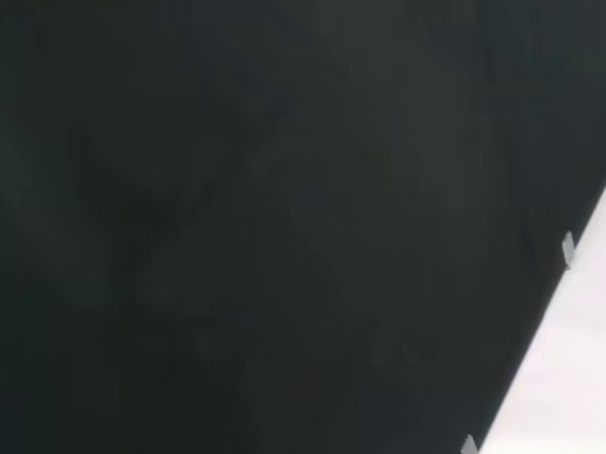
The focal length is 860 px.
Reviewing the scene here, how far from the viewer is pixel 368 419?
2.171 feet

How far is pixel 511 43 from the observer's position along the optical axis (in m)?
0.753

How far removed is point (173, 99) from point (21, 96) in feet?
0.291

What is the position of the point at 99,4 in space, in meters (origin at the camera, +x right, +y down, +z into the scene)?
(-0.091, -0.100, 0.385)

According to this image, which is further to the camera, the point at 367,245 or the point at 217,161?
the point at 367,245

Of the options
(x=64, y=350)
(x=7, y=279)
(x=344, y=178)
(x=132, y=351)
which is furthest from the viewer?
(x=344, y=178)

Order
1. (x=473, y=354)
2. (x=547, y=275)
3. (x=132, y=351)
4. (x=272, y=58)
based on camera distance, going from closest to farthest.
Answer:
(x=132, y=351), (x=272, y=58), (x=473, y=354), (x=547, y=275)

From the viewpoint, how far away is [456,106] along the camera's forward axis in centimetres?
68.9

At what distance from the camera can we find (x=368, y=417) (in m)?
0.661

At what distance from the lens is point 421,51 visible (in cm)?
62.7

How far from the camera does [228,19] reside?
1.494 feet

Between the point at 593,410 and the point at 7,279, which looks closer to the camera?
the point at 7,279

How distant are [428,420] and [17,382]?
1.438 feet

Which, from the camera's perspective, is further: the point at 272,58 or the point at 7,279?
the point at 272,58

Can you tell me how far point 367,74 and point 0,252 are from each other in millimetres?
291

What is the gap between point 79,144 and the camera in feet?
1.286

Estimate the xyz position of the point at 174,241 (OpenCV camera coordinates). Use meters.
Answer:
(-0.067, 0.007, 0.454)

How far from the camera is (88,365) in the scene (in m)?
0.422

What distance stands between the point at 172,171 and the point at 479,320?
44.2cm

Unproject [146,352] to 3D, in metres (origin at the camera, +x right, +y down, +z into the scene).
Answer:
(-0.081, 0.065, 0.453)

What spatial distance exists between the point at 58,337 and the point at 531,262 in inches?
23.33

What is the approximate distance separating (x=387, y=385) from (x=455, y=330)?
11.4cm

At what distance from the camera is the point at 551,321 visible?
92.3 centimetres
